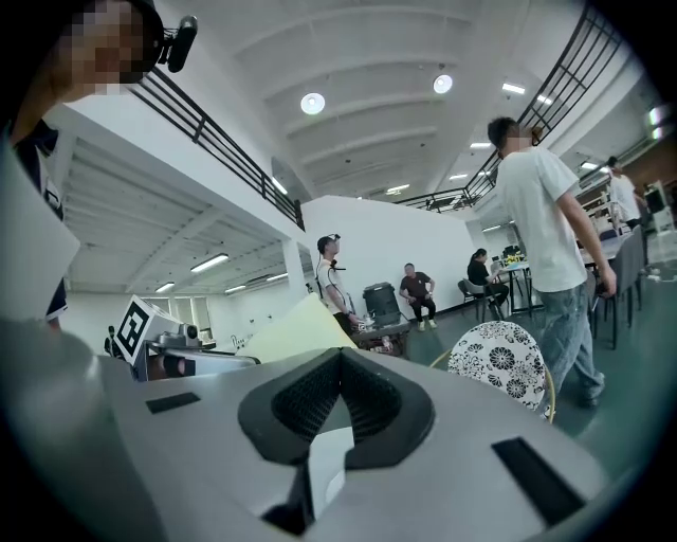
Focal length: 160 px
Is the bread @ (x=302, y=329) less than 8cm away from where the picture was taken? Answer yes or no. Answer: no
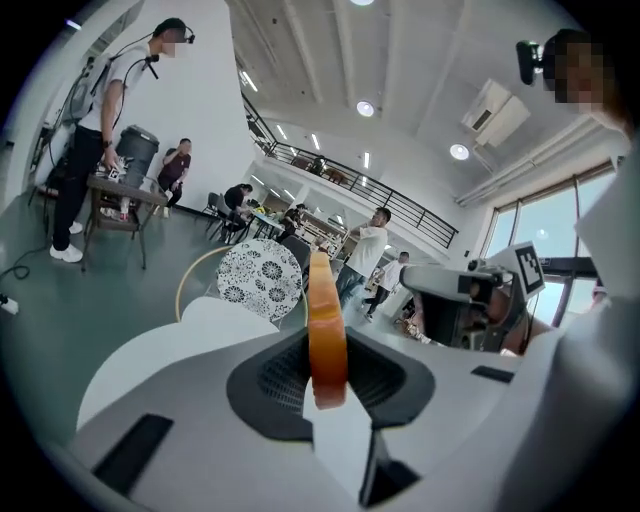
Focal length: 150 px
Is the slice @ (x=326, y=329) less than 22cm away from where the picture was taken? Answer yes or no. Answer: yes
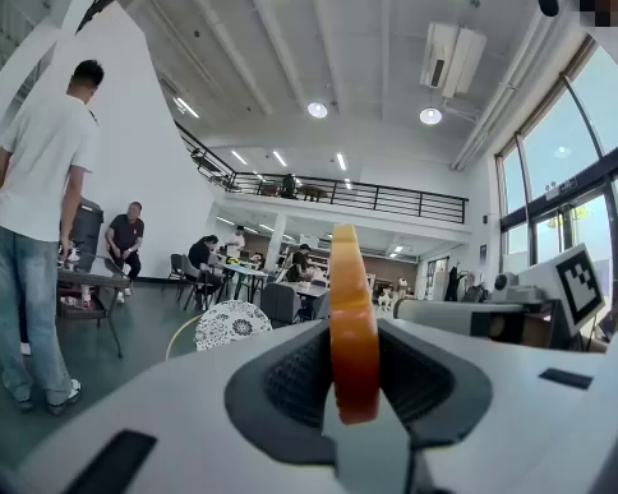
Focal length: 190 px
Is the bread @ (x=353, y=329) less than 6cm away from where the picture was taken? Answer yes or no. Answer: no
